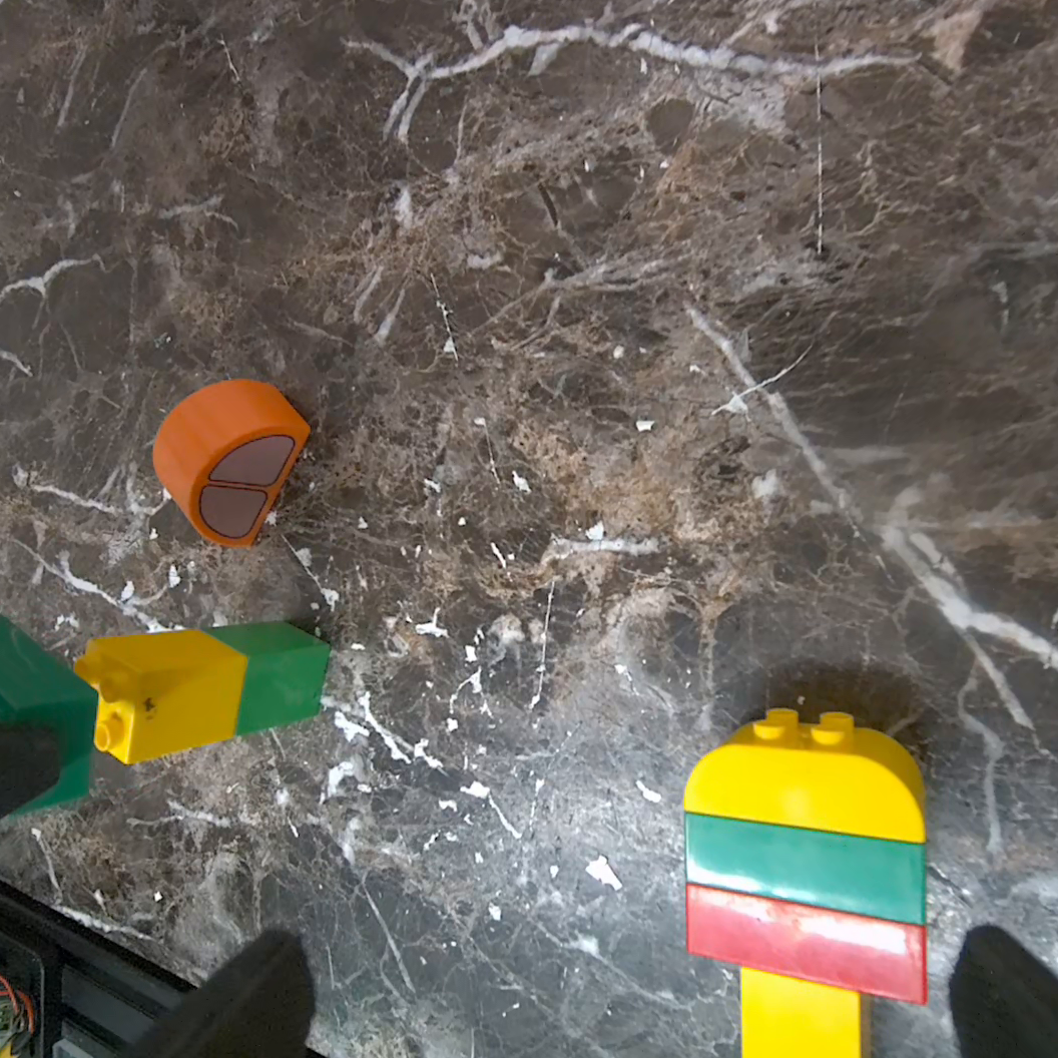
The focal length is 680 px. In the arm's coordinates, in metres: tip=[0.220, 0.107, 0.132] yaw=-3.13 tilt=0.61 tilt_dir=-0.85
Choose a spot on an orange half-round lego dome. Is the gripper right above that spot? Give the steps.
Orange half-round lego dome: at (229, 441)
Spot straight below the gripper: (782, 782)
Error right in the picture ≈ -0.221 m
Error up in the picture ≈ 0.099 m
Picture right, in the arm's axes = (cos(yaw), sin(yaw)) = (cos(-3.13), sin(-3.13)) = (-1.000, -0.012)
Picture up, in the arm's axes = (-sin(yaw), cos(yaw)) = (0.012, -1.000)
Move = error right * picture right + error up * picture up = -0.221 * (-1.000, -0.012) + 0.099 * (0.012, -1.000) = (0.222, -0.096) m
Goal = tip + move = (0.220, 0.107) + (0.222, -0.096) = (0.442, 0.011) m
Distance to move = sqrt(0.222^2 + (-0.096)^2) = 0.242 m
Lined up (within 0.02 m)? 0.242 >= 0.02, so no
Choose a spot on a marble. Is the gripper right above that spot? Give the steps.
Marble: at (985, 366)
Spot straight below the gripper: (782, 782)
Error right in the picture ≈ 0.048 m
Error up in the picture ≈ 0.105 m
Picture right, in the arm's axes = (cos(yaw), sin(yaw)) = (cos(-3.13), sin(-3.13)) = (-1.000, -0.012)
Picture up, in the arm's axes = (-sin(yaw), cos(yaw)) = (0.012, -1.000)
Move = error right * picture right + error up * picture up = 0.048 * (-1.000, -0.012) + 0.105 * (0.012, -1.000) = (-0.047, -0.106) m
Goal = tip + move = (0.220, 0.107) + (-0.047, -0.106) = (0.173, 0.001) m
Distance to move = sqrt((-0.047)^2 + (-0.106)^2) = 0.116 m
Lined up (within 0.02 m)? 0.116 >= 0.02, so no
